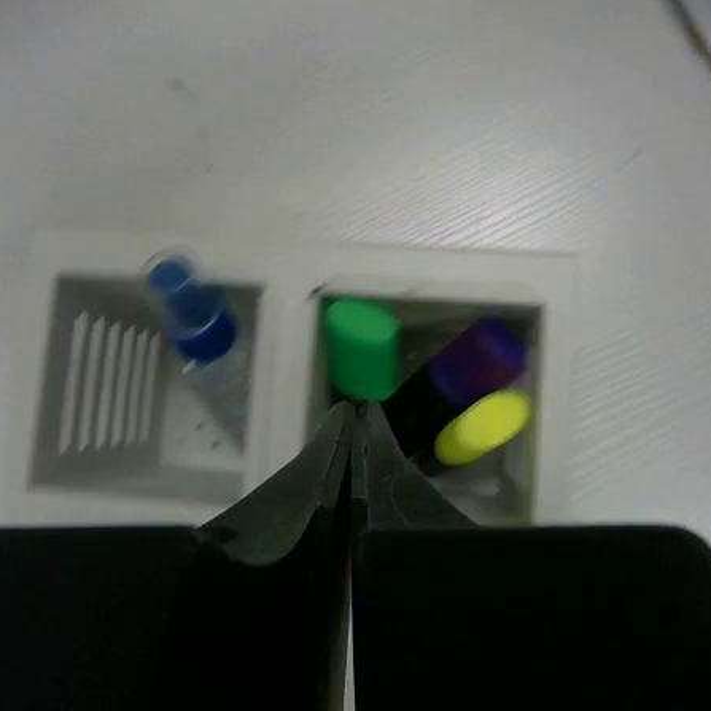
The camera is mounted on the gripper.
<question>Which horizontal direction in the frame leads the blue cap at (199, 328) to the yellow cap at (500, 415)?</question>
<answer>Right.</answer>
<question>The yellow cap at (500, 415) is the destination. Which way should the green cap at (363, 330) be pushed: left or right?</question>
<answer>Right.</answer>
